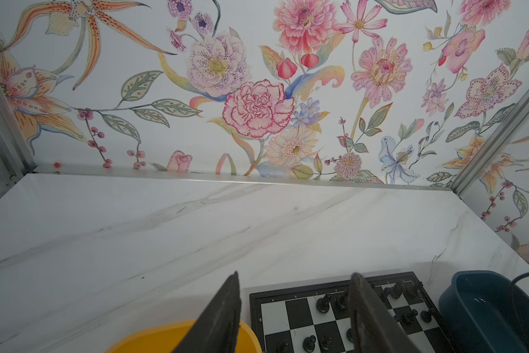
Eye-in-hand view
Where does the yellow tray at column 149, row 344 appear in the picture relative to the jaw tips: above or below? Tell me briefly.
The yellow tray at column 149, row 344 appears below the jaw tips in the picture.
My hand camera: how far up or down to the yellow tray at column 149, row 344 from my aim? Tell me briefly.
That's 17.3 centimeters down, gripper frame.
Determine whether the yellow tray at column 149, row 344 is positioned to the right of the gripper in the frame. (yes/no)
no
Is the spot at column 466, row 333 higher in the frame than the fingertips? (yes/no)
No.
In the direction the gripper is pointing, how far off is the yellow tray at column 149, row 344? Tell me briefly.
6.5 centimeters in the pointing direction.
